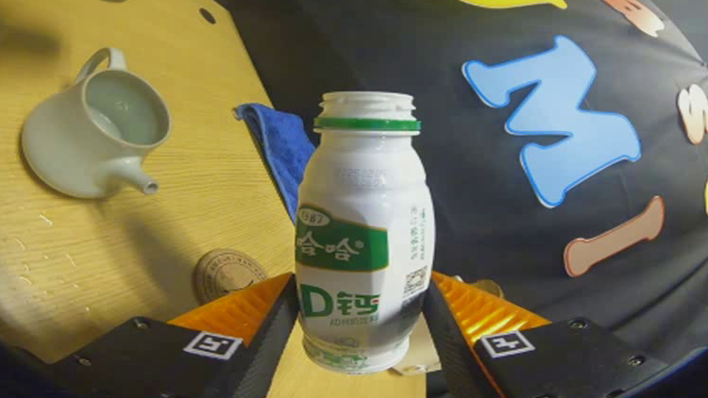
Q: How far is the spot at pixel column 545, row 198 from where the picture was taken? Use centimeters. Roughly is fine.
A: about 46 cm
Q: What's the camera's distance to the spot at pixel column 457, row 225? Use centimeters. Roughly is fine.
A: about 50 cm
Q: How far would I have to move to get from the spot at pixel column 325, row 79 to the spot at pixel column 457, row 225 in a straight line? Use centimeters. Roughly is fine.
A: about 38 cm
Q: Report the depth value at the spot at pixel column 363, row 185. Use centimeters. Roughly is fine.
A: about 10 cm
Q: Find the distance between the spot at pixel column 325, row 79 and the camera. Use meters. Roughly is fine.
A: about 0.55 m
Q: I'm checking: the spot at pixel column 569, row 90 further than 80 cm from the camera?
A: no
